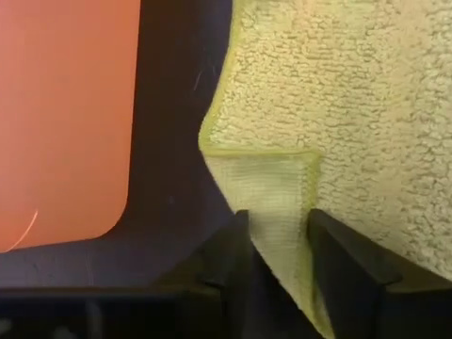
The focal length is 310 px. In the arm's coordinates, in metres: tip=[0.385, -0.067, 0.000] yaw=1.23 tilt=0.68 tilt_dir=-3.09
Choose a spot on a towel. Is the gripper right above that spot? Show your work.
Towel: at (379, 118)
Where the gripper would land: (281, 225)
Offset right in the image ≈ 0.035 m
Offset up in the image ≈ 0.033 m
Image right, in the arm's axes = (cos(yaw), sin(yaw)) = (cos(1.23), sin(1.23)) = (0.334, 0.942)
Image up, in the arm's axes = (-sin(yaw), cos(yaw)) = (-0.942, 0.334)
Move = offset right · image right + offset up · image up = 0.035 · (0.334, 0.942) + 0.033 · (-0.942, 0.334) = (-0.019, 0.044) m
Goal = tip + move = (0.385, -0.067) + (-0.019, 0.044) = (0.366, -0.023) m
Length of the move = √((-0.019)² + 0.044²) = 0.048 m
Lined up (within 0.02 m)? 0.048 ≥ 0.02, so no
